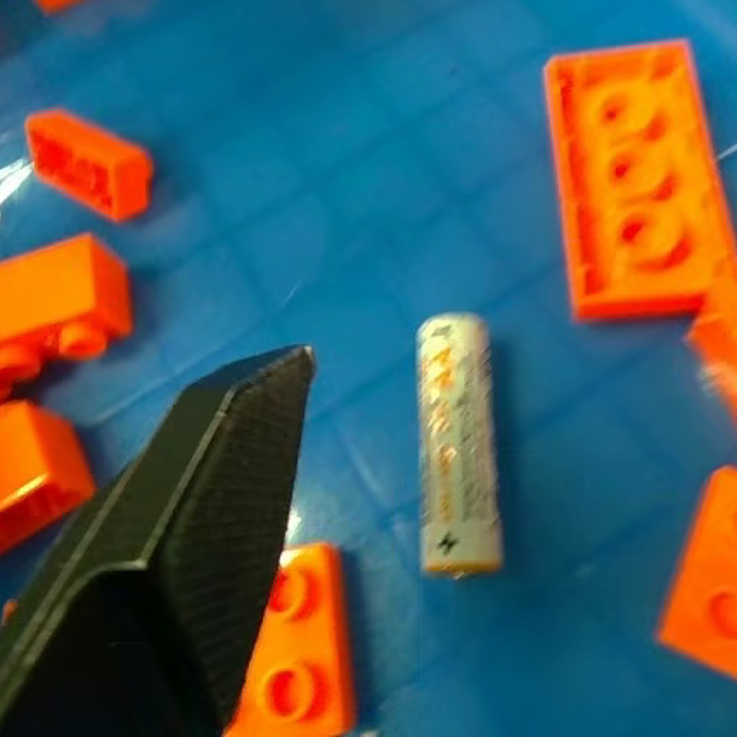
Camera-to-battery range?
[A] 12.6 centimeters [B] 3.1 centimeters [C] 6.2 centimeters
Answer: [A]
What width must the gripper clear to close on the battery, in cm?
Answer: 1.4 centimeters
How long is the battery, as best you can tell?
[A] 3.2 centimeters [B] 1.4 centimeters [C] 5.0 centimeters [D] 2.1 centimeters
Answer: [C]
